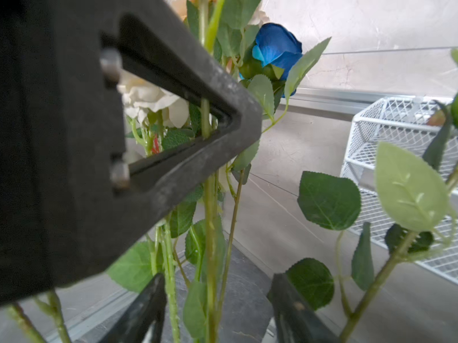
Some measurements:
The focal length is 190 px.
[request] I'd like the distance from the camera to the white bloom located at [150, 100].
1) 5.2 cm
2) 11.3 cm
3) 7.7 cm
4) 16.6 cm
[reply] 2
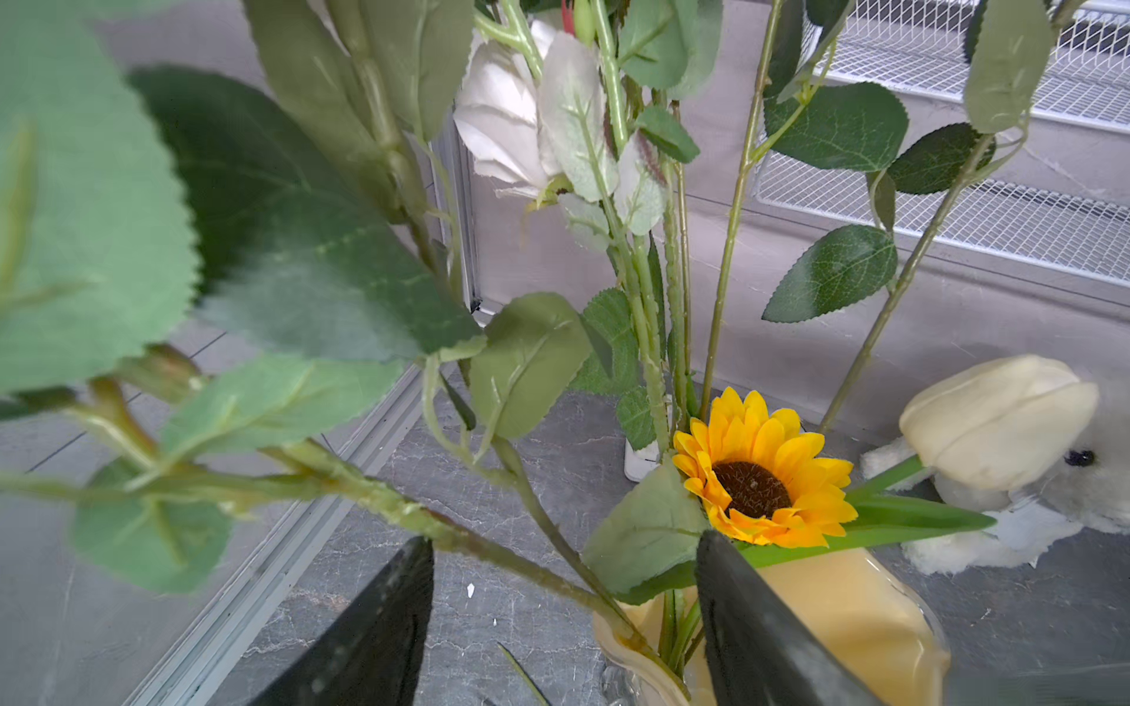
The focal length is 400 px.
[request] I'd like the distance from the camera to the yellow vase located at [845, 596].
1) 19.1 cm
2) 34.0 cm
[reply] 1
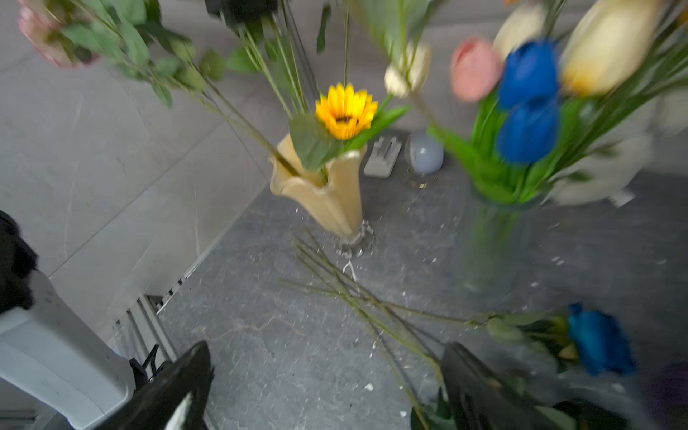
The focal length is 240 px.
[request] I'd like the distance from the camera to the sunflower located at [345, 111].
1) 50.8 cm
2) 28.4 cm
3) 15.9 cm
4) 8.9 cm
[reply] 2
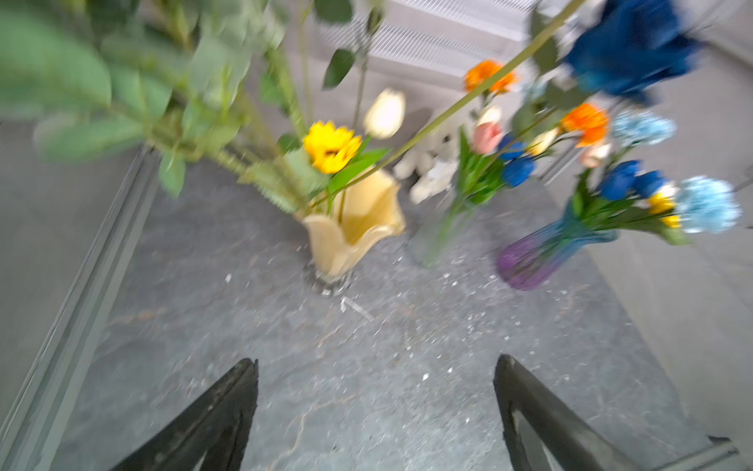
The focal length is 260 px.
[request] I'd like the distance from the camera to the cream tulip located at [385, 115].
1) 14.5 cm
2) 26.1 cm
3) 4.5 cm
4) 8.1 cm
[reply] 2
